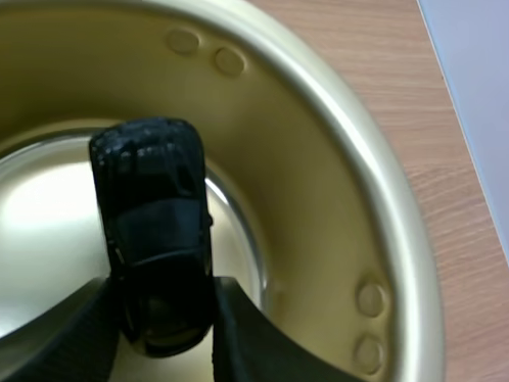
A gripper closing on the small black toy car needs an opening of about 2.6 centimeters.
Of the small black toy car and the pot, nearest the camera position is the small black toy car.
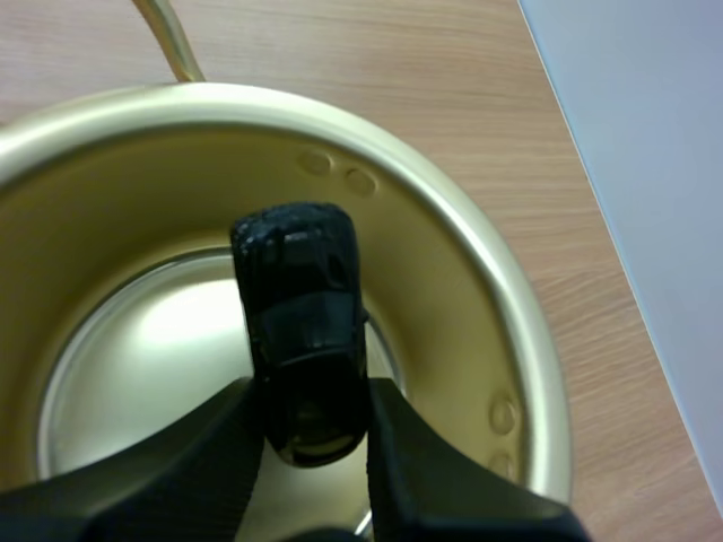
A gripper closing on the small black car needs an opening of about 2.6 centimeters.
